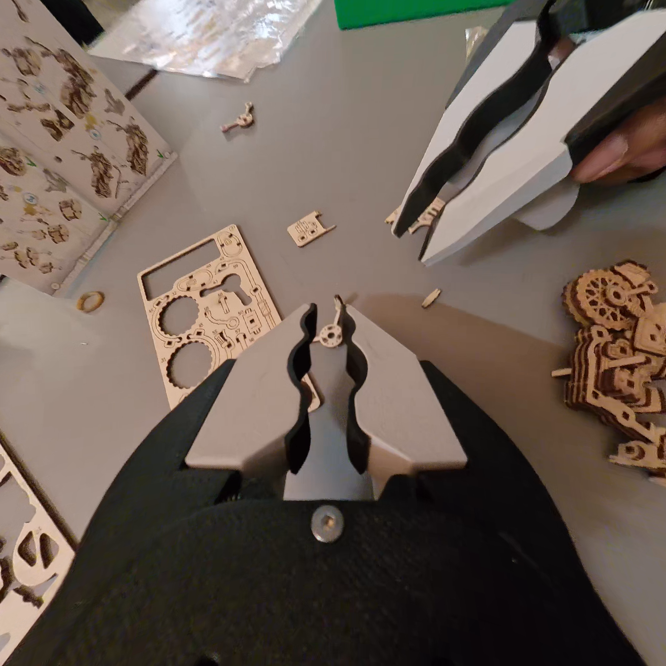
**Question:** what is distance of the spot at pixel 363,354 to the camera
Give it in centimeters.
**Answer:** 9.8 cm

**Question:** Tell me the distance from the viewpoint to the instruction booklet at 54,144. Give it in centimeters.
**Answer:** 21.5 cm

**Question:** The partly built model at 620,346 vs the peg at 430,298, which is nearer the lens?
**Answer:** The partly built model

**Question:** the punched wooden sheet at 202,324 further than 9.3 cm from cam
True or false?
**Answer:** True

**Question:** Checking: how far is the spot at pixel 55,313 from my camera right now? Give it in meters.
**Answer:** 0.233 m

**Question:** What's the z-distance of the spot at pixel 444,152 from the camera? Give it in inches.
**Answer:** 5.4 in

